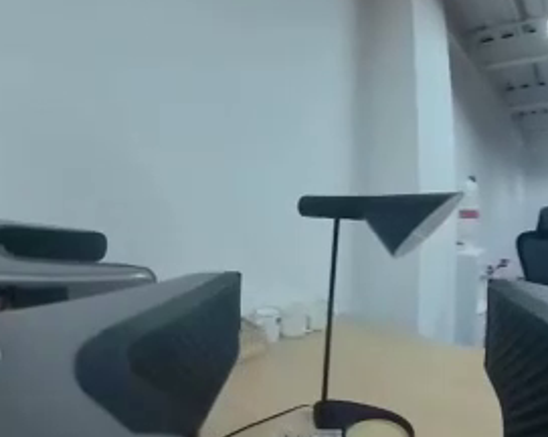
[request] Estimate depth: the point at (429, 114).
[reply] It's roughly 49.3in from the lens.
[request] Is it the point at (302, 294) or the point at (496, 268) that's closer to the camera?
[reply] The point at (302, 294) is nearer.
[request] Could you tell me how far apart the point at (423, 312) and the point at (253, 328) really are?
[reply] Just about 31.2in.
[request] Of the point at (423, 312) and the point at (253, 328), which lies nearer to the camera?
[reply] the point at (253, 328)
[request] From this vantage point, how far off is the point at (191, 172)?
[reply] About 32.7in.
